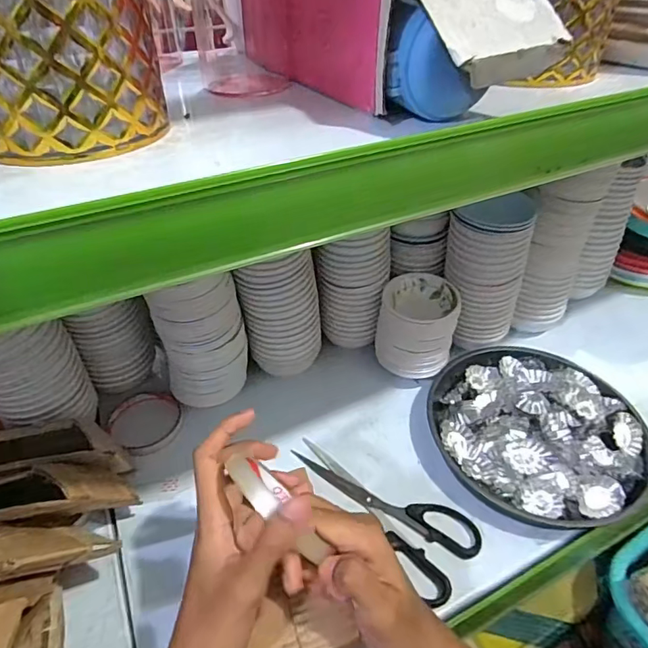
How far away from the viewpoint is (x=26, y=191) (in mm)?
200

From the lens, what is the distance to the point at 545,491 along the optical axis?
469 mm

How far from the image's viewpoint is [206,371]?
1.713ft

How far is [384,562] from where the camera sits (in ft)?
1.026

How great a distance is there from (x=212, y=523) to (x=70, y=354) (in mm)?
282

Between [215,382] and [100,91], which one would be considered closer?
[100,91]

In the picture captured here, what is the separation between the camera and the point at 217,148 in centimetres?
24.4

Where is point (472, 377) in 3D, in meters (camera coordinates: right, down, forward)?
(0.167, 0.060, 0.558)

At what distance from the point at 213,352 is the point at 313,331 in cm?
12.8

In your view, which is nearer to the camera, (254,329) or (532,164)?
(532,164)

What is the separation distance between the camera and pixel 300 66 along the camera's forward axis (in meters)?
0.333

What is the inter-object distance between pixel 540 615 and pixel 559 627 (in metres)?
0.023

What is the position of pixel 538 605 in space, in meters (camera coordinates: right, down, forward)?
(0.223, 0.292, 0.531)

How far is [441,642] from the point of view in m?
0.320

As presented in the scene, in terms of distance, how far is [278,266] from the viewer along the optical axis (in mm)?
509

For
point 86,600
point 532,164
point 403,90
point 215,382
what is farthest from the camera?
point 215,382

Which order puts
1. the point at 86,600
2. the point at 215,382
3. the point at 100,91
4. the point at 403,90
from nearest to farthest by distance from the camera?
the point at 100,91
the point at 403,90
the point at 86,600
the point at 215,382

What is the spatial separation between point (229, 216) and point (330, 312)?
383 millimetres

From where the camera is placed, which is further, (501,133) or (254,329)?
(254,329)

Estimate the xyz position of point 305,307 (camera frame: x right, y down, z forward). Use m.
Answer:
(-0.022, -0.020, 0.560)

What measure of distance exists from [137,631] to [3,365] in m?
0.260

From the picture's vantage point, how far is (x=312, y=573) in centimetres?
31.1

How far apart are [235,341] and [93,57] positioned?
0.353 meters
